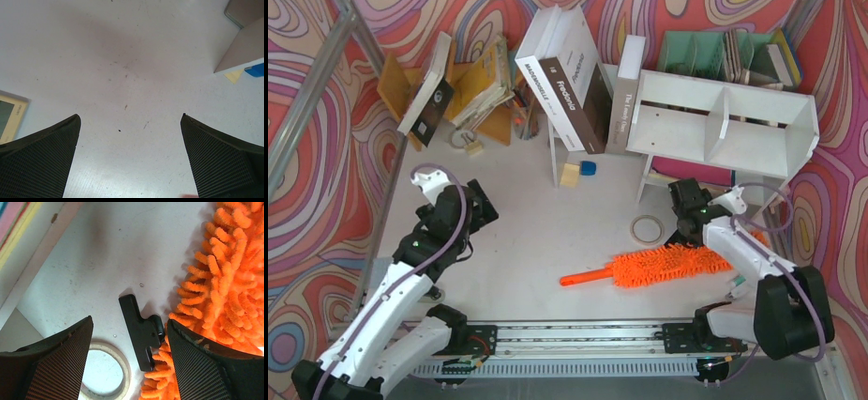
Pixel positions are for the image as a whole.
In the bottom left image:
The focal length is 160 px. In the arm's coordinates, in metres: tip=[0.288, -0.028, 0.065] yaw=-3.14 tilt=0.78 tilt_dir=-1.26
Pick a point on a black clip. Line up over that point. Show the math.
Black clip: pixel (140, 330)
Spot straight below the gripper: (143, 310)
Error right in the image ≈ 0.000 m
Error up in the image ≈ -0.021 m
Image right, in the arm's axes = (cos(yaw), sin(yaw)) = (cos(-3.14), sin(-3.14)) = (-1.000, -0.002)
Image up, in the arm's axes = (-sin(yaw), cos(yaw)) = (0.002, -1.000)
Move = error right × image right + error up × image up = 0.000 × (-1.000, -0.002) + (-0.021) × (0.002, -1.000) = (0.000, 0.021) m
Goal = tip + move = (0.288, -0.028) + (0.000, 0.021) = (0.288, -0.007) m
Length of the move = √(0.000² + 0.021²) = 0.021 m
Lined up to begin with (within 0.02 m)? 0.021 ≥ 0.02, so no
